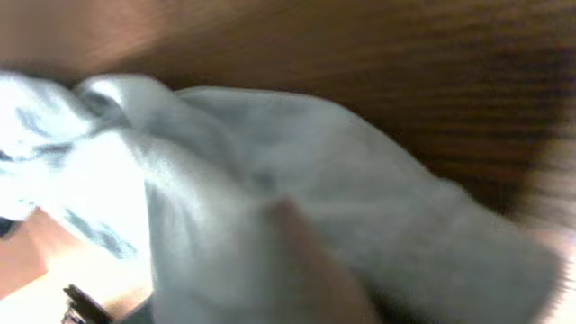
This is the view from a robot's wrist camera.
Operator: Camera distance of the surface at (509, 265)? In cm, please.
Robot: About 6.6 centimeters.
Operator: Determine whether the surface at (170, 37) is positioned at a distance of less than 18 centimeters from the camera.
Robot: Yes.
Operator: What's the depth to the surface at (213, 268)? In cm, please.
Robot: About 8.3 centimeters.
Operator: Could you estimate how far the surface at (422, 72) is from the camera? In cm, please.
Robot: About 6.5 centimeters.
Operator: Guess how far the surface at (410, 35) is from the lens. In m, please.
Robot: About 0.064 meters.
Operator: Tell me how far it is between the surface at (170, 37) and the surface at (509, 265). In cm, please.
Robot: About 12.6 centimeters.
